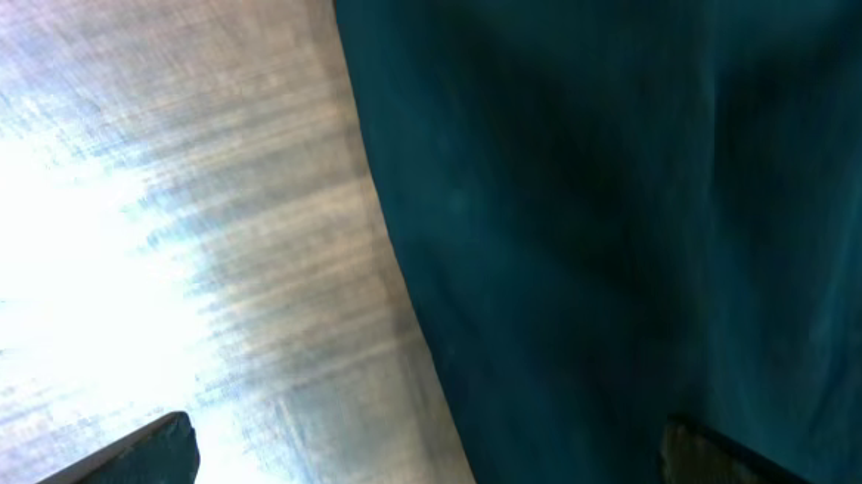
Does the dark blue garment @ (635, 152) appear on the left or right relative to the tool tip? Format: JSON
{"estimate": "right"}
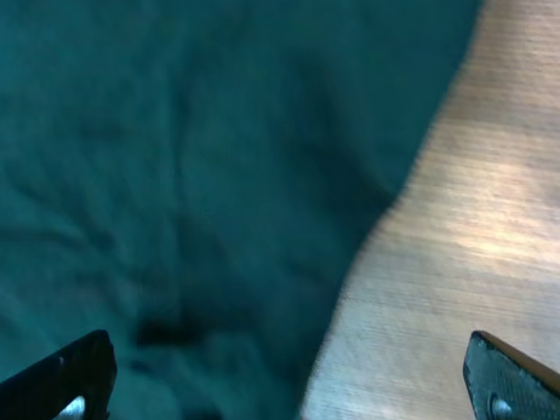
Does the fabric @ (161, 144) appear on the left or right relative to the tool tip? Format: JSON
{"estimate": "left"}
